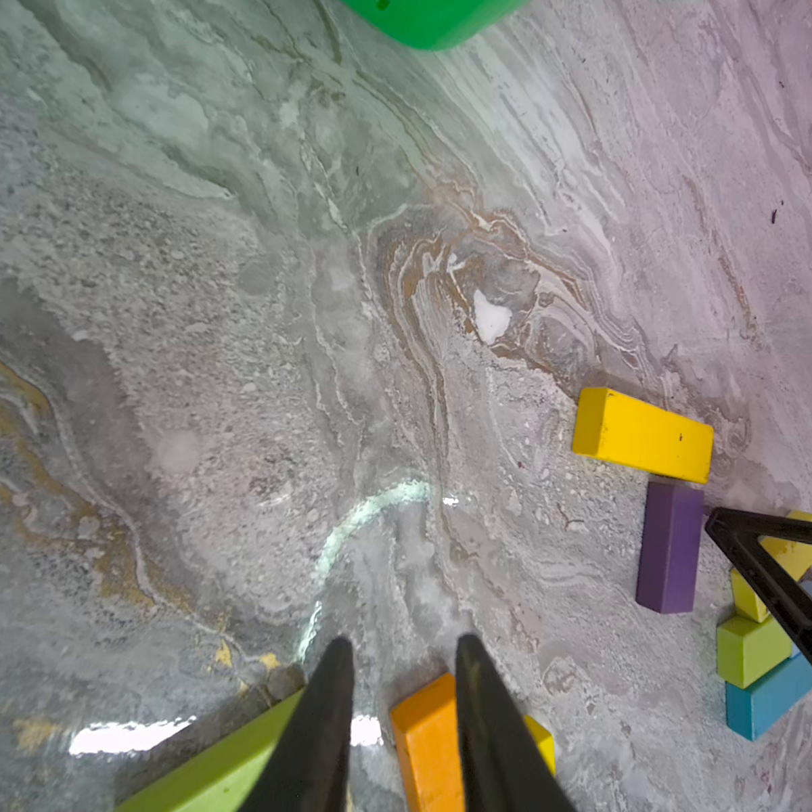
[request] camera to the orange block near (425, 746) distance pls
a) 0.284 metres
b) 0.090 metres
c) 0.160 metres
[reply] c
[request] What's the planar correction from the current tool axis to the orange block near (425, 746)?
a) right by 0.007 metres, then down by 0.086 metres
b) right by 0.007 metres, then up by 0.086 metres
[reply] a
